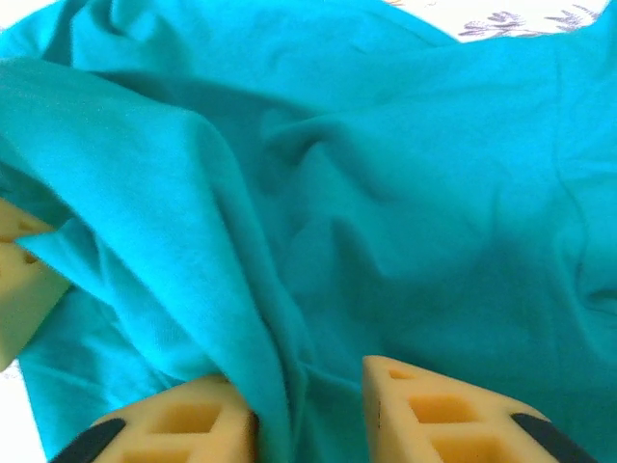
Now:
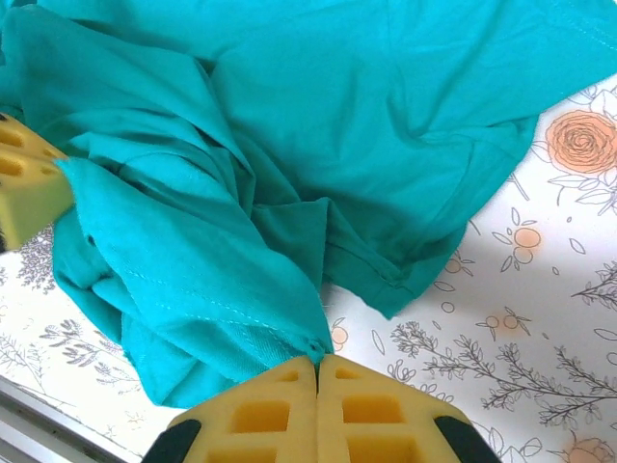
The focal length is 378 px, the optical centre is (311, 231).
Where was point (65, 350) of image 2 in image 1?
out of view
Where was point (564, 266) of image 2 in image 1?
out of view
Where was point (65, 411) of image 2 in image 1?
out of view
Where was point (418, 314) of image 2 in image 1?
out of view
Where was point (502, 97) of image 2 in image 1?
out of view
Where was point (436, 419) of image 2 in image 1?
on the gripper
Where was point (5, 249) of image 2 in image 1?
moved
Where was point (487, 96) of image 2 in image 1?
out of view
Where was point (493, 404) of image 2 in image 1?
out of view
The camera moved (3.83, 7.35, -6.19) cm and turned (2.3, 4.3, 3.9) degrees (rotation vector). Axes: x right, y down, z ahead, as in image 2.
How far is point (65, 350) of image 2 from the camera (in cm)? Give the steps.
Match in image 1: out of view, so can't triangulate
Depth ≈ 24.2 cm
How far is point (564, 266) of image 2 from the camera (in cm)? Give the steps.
Match in image 1: out of view, so can't triangulate
Depth ≈ 19.5 cm
